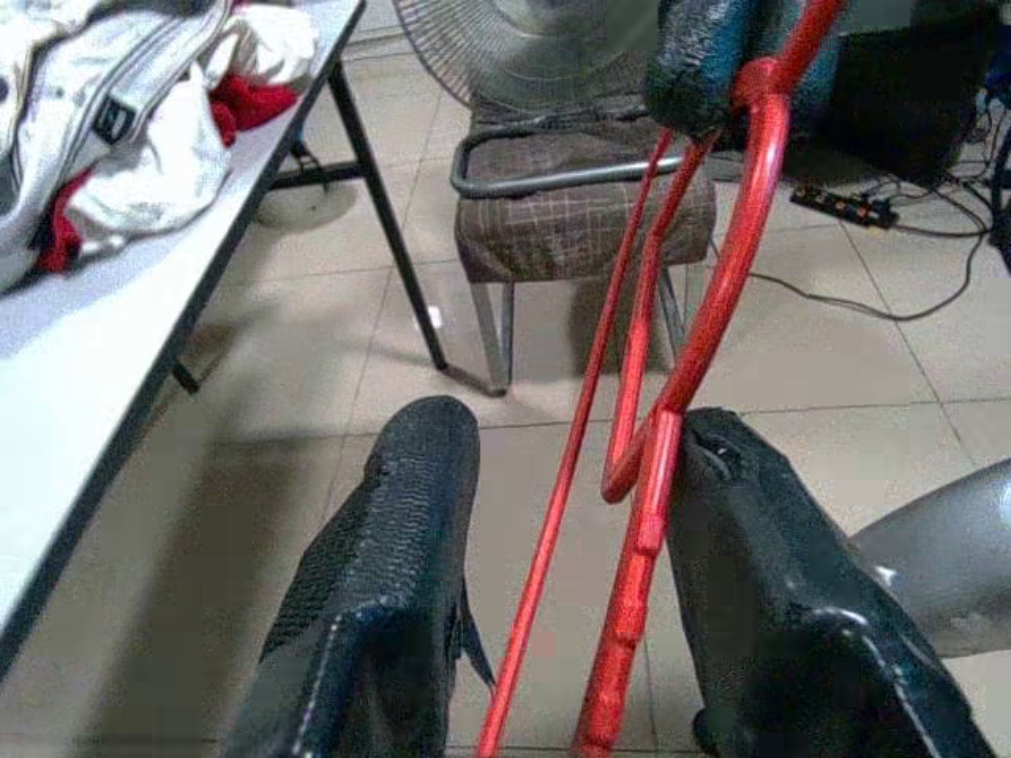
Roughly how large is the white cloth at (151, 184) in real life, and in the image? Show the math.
Actual span ≈ 16.2 cm
Edges: (83, 255), (213, 122)
Span in the image = sqrt((213 - 83)^2 + (255 - 122)^2) = 186 px
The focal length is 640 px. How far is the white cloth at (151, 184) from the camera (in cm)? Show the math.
Depth = focal length * actual span / span in the image = 640 * 16.2 / 186 = 55.7 cm
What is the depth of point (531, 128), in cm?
110.5
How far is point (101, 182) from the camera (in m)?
0.509
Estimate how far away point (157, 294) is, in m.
0.464
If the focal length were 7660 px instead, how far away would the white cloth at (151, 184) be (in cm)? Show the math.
Depth = focal length * actual span / span in the image = 7660 * 16.2 / 186 = 667.2 cm
